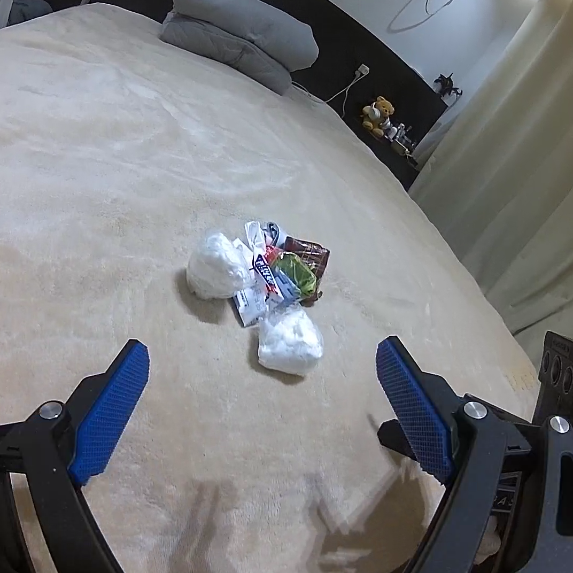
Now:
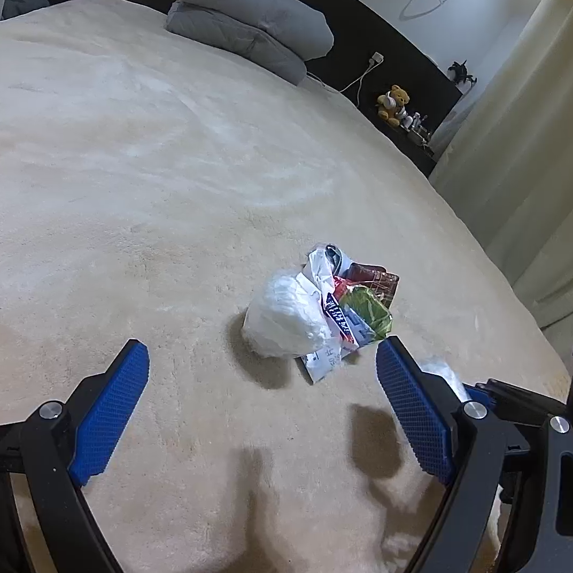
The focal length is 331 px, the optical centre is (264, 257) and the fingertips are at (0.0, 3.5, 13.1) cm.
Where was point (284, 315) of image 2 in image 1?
[212, 258]
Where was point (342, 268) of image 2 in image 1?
[279, 241]
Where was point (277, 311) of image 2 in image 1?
[208, 255]
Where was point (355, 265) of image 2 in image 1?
[290, 239]
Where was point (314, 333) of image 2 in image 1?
[233, 271]
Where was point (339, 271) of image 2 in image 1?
[276, 243]
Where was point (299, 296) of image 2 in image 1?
[224, 245]
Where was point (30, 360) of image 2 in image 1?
[30, 274]
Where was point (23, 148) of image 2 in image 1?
[30, 139]
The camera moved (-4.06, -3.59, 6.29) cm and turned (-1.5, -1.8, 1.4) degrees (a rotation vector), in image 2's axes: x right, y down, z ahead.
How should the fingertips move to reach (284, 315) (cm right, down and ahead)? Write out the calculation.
Same point in image 1: (212, 258)
Lens distortion: small
Corrected for the turn = (212, 258) rotated by (1.5, 1.8, -1.4) degrees = (223, 250)
Parallax in y = 250 - 315 = -65 px
Pixels from centre = 250 - 257 = -7 px
Depth = (focal length × move down - pixels from centre × move ahead) / parallax = (331 × (-3.59) - (-7) × 6.29) / (-65) = (-1188.29 - (-44.03)) / (-65) = -1144.26 / (-65) = 17.6 cm
Right of the camera = (x - centre x) × depth / focal length = (284 - 264) × 17.6 / 331 = 1.1 cm
Down from the camera = (y - centre y) × depth / focal length = (315 - 257) × 17.6 / 331 = 3.1 cm
From the fingertips = (right, down, depth) - fingertips = (1.1, 3.1, 17.6) - (0.0, 3.5, 13.1) = (1.1, -0.4, 4.5) cm
If I closed now, would that point be between the fingertips? no
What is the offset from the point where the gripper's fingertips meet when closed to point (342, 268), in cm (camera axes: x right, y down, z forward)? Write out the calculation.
Same point in image 1: (279, 241)
Lens distortion: small
Corrected for the turn = (279, 241) rotated by (1.5, 1.8, -1.4) degrees = (289, 232)
Parallax in x = 289 - 342 = -53 px
Pixels from centre = 289 - 264 = 25 px
Depth = (focal length × move right - pixels from centre × move ahead) / parallax = (331 × (-4.06) - 25 × 6.29) / (-53) = (-1343.86 - 157.25) / (-53) = -1501.11 / (-53) = 28.3 cm
Right of the camera = (x - centre x) × depth / focal length = (342 - 264) × 28.3 / 331 = 6.7 cm
Down from the camera = (y - centre y) × depth / focal length = (268 - 257) × 28.3 / 331 = 0.9 cm
From the fingertips = (right, down, depth) - fingertips = (6.7, 0.9, 28.3) - (0.0, 3.5, 13.1) = (6.7, -2.6, 15.2) cm
If I closed now, would that point be between the fingertips? no
